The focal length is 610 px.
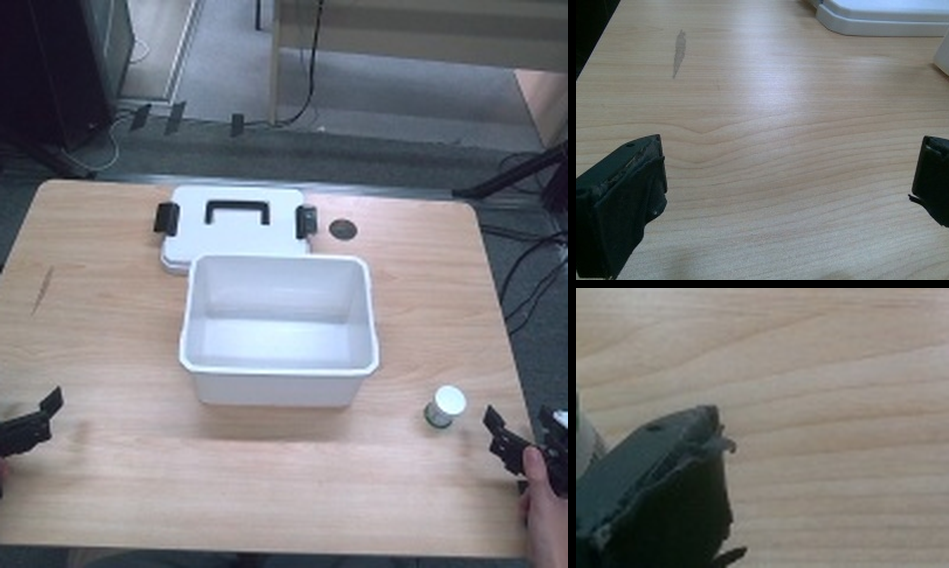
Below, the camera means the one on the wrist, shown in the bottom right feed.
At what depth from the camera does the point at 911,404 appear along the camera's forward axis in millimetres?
153

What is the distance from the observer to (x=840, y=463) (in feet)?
0.484

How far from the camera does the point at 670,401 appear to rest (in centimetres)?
18.0

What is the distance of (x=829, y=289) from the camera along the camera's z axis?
7.64 inches

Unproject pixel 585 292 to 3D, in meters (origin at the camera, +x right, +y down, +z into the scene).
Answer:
(-0.059, -0.048, 0.231)

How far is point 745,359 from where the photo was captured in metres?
0.183

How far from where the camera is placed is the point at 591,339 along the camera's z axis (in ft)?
0.691

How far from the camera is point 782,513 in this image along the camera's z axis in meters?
0.144

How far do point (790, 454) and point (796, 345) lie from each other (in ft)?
0.133

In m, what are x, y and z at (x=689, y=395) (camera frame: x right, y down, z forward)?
(-0.019, -0.009, 0.180)

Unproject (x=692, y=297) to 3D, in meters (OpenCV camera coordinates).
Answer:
(-0.022, -0.043, 0.212)

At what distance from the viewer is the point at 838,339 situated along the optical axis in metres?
0.177

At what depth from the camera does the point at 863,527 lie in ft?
0.440

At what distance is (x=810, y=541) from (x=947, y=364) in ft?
0.199
